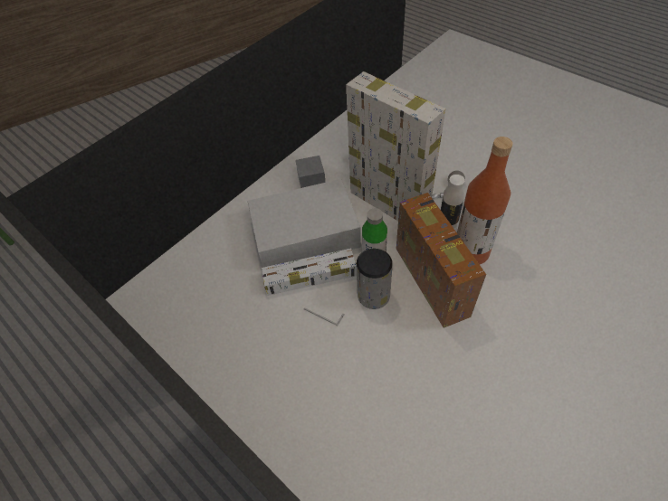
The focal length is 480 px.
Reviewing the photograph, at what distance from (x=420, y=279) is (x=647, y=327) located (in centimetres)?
42.3

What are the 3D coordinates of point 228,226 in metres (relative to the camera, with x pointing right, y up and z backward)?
(-0.243, 0.055, -1.106)

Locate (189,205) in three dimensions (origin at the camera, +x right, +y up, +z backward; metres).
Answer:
(-0.398, 0.123, -1.318)

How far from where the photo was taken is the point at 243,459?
0.488 meters

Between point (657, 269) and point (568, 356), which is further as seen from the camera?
point (657, 269)

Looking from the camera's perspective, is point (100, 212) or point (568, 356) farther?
point (100, 212)

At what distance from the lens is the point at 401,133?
2.907ft

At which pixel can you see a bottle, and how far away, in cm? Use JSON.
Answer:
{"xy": [374, 231], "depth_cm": 92.1}

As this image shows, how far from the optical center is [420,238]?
878 mm

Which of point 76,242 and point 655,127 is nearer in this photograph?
point 76,242

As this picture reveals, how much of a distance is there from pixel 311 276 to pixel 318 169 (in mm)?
281

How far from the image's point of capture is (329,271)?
0.971 meters

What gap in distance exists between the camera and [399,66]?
1778 mm

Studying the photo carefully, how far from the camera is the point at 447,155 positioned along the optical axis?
120.1 centimetres

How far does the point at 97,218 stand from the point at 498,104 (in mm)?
1063

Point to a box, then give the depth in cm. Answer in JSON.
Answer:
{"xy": [391, 143], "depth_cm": 92.4}

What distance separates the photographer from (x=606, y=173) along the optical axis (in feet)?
3.723

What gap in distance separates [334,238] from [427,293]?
0.719ft

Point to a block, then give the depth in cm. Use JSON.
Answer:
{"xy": [310, 171], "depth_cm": 111.2}

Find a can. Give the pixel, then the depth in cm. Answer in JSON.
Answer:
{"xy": [374, 278], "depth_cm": 86.2}

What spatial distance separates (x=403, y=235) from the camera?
96.5cm
